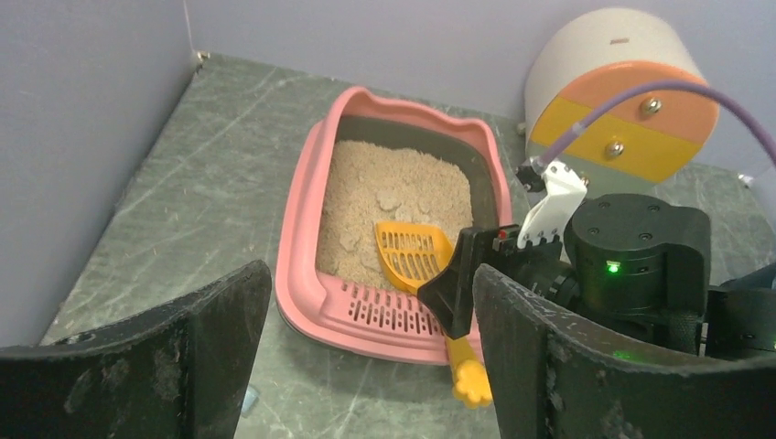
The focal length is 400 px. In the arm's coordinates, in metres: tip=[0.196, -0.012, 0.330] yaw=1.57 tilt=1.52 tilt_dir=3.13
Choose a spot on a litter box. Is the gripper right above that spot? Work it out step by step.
Litter box: pixel (364, 319)
Where the gripper would land: (305, 420)
Error right in the image ≈ 0.041 m
Error up in the image ≈ 0.081 m
Image right, in the arm's axes = (cos(yaw), sin(yaw)) = (cos(1.57), sin(1.57)) = (0.001, 1.000)
Image up, in the arm's axes = (-sin(yaw), cos(yaw)) = (-1.000, 0.001)
Move = error right * image right + error up * image up = 0.041 * (0.001, 1.000) + 0.081 * (-1.000, 0.001) = (-0.081, 0.041) m
Target = tip + move = (0.196, -0.012) + (-0.081, 0.041) = (0.115, 0.029) m
Length of the move = sqrt((-0.081)^2 + 0.041^2) = 0.091 m
Lined up (within 0.02 m)? 0.091 >= 0.02, so no
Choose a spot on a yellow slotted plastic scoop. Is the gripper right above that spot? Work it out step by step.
Yellow slotted plastic scoop: pixel (413, 244)
Where the gripper would land: (305, 420)
Error right in the image ≈ 0.109 m
Error up in the image ≈ 0.209 m
Image right, in the arm's axes = (cos(yaw), sin(yaw)) = (cos(1.57), sin(1.57)) = (0.001, 1.000)
Image up, in the arm's axes = (-sin(yaw), cos(yaw)) = (-1.000, 0.001)
Move = error right * image right + error up * image up = 0.109 * (0.001, 1.000) + 0.209 * (-1.000, 0.001) = (-0.209, 0.109) m
Target = tip + move = (0.196, -0.012) + (-0.209, 0.109) = (-0.013, 0.097) m
Length of the move = sqrt((-0.209)^2 + 0.109^2) = 0.236 m
Lined up (within 0.02 m)? 0.236 >= 0.02, so no
